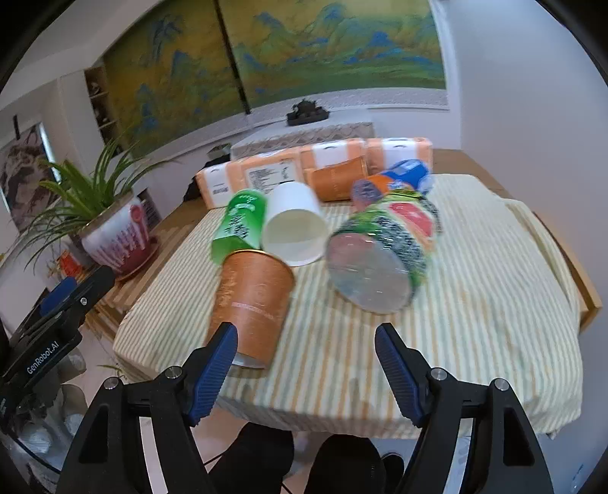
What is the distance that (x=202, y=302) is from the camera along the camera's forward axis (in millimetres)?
257

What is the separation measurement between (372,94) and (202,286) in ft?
5.432

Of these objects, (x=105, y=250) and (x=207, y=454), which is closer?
(x=105, y=250)

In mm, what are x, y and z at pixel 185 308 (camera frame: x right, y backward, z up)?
(-146, -255, -73)

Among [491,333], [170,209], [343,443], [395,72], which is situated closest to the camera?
[491,333]

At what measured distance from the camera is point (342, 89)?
53.75 inches

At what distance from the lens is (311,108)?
114.5 cm

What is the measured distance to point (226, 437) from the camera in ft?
2.136

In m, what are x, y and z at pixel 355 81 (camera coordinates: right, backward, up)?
(0.351, -1.302, 1.153)

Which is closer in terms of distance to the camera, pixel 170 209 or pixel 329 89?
pixel 329 89

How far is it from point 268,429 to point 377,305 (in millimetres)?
354

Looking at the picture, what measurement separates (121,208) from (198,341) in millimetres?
308

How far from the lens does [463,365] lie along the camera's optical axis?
13.6 cm

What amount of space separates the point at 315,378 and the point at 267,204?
20.6 cm

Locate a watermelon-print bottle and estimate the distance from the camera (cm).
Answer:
[380,251], 15.4 cm

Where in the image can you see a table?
[593,301]

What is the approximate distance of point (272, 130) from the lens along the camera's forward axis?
121.4 centimetres

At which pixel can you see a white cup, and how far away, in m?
(295, 224), 0.243 m

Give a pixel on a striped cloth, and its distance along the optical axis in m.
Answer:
(475, 304), 0.174 m

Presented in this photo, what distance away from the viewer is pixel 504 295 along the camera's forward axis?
0.551 feet

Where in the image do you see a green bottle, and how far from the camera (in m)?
(238,224), 0.265 m

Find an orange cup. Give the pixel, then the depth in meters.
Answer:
[253, 301], 0.168 meters

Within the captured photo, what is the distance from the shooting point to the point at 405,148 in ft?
1.083
